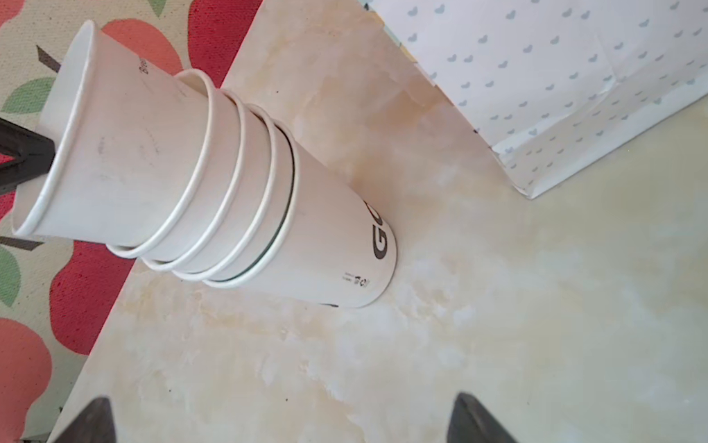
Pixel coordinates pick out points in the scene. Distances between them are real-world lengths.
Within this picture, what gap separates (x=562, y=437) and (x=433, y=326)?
0.074m

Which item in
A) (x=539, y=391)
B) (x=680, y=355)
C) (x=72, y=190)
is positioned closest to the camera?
(x=72, y=190)

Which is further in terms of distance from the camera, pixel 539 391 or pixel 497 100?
pixel 539 391

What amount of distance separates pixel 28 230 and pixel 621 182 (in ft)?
0.886

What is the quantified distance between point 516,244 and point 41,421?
22.40 inches

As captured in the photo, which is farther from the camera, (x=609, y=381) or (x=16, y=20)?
(x=16, y=20)

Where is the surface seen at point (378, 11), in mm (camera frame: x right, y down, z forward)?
(7, -66, 152)

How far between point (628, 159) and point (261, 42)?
1.182 ft

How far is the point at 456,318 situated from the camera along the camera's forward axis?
0.279 metres

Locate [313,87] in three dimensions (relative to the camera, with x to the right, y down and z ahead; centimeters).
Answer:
(-3.8, -11.3, 40.8)

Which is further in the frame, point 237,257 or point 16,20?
point 16,20

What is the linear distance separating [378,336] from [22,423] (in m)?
0.480

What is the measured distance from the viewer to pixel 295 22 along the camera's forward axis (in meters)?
0.459

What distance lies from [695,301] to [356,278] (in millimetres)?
149

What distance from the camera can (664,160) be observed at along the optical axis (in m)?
0.249

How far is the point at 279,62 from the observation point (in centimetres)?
45.2

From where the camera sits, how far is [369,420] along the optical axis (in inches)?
11.32

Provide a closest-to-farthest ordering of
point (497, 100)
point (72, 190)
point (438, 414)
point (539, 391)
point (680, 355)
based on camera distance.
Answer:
1. point (72, 190)
2. point (497, 100)
3. point (680, 355)
4. point (539, 391)
5. point (438, 414)

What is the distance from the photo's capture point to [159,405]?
38.8 centimetres

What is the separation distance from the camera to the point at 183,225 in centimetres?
18.7

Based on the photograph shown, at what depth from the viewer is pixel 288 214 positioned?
21.9 centimetres

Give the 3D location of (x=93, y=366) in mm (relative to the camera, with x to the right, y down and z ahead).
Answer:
(-270, 139, 461)

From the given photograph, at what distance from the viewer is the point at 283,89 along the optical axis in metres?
0.433
